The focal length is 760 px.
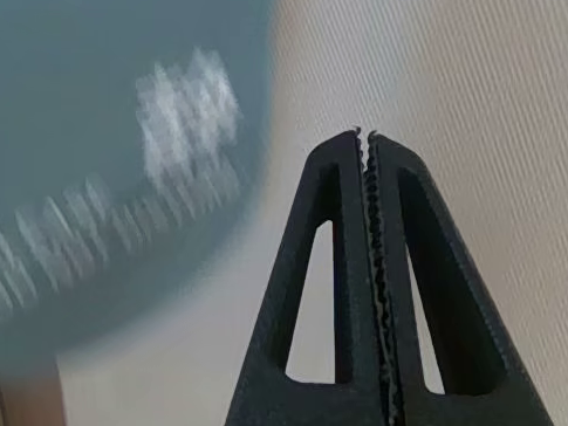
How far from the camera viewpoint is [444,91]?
6.36 inches

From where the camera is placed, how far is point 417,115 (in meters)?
0.169

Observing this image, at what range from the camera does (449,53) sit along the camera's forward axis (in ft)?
0.512

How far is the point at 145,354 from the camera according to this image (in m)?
0.315

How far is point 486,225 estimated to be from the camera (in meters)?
0.173

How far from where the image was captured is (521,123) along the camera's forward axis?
0.508ft

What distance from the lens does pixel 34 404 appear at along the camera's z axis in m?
0.762

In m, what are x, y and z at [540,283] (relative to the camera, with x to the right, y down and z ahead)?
(0.058, 0.016, 0.172)

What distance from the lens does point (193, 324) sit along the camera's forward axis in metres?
0.276

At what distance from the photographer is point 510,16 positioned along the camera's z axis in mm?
145
